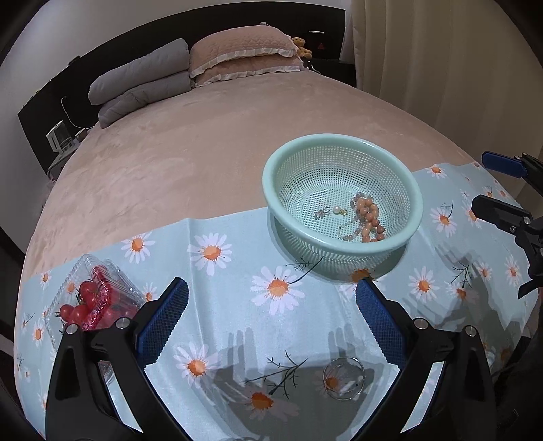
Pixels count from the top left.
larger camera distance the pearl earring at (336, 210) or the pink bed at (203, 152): the pink bed
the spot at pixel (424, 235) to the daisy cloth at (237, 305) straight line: 289 mm
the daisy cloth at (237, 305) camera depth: 223 mm
